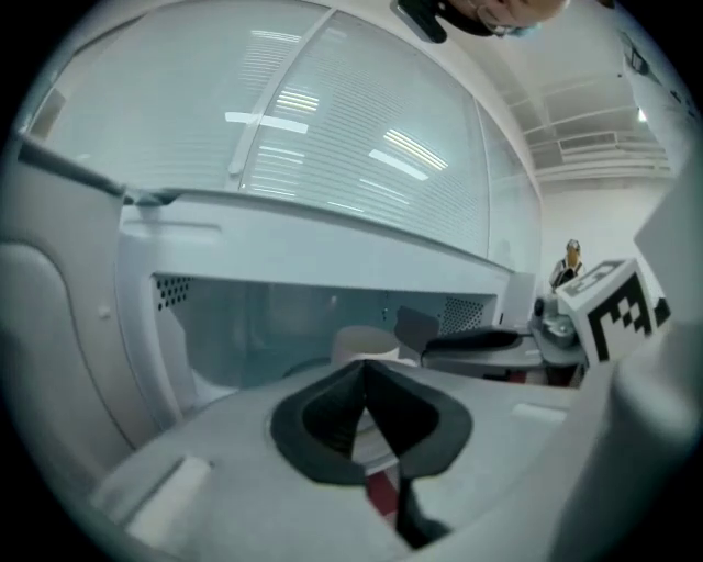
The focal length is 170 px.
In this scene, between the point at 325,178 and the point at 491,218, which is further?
the point at 491,218

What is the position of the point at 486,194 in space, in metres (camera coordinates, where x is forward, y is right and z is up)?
(0.812, 0.832, 0.540)

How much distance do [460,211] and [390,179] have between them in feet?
1.445

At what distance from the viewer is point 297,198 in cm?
41.5

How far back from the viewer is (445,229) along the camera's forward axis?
0.669 meters

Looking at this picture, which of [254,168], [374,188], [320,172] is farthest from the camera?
[374,188]

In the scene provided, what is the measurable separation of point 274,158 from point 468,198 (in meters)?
0.916

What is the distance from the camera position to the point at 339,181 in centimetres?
46.0

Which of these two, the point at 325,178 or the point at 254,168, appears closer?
the point at 254,168

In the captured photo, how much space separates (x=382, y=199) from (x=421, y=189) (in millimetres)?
205

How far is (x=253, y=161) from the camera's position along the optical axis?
346mm

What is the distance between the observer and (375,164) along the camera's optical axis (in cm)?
50.0

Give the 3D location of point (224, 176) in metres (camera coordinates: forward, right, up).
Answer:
(0.318, -0.331, 0.267)

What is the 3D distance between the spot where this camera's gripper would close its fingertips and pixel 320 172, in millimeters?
500

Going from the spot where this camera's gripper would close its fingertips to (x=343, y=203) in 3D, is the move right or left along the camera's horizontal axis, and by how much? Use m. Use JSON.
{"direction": "left", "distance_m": 0.040}

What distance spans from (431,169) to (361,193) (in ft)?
1.275

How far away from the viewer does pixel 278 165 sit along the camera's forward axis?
0.378 m

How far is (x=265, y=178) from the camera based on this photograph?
0.370m

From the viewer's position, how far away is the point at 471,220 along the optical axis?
2.484 feet

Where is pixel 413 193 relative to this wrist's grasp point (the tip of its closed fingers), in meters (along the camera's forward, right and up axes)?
(0.468, 0.222, 0.389)

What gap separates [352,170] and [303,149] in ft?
0.527

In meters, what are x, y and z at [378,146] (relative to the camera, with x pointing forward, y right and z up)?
(0.496, 0.088, 0.481)

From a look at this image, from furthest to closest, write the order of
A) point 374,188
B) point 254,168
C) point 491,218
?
point 491,218 > point 374,188 > point 254,168

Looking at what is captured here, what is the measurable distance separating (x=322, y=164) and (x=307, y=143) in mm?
82

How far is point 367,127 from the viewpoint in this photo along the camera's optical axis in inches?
18.45

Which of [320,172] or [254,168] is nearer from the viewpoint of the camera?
[254,168]
